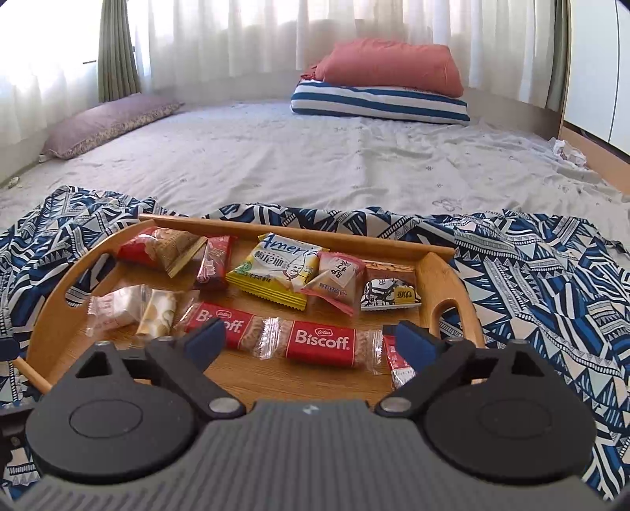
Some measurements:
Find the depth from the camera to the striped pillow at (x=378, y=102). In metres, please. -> 0.88 metres
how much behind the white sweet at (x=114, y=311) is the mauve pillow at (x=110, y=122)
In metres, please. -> 0.74 metres
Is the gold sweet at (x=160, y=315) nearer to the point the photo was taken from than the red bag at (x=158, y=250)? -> Yes
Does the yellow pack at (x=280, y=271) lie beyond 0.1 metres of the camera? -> Yes
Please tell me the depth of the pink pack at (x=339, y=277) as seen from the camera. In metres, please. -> 0.24 metres
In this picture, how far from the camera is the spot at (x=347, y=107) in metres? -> 0.91 metres
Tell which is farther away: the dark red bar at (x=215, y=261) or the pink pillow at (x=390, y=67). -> The pink pillow
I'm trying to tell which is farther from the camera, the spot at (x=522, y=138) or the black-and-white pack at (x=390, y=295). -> The spot at (x=522, y=138)
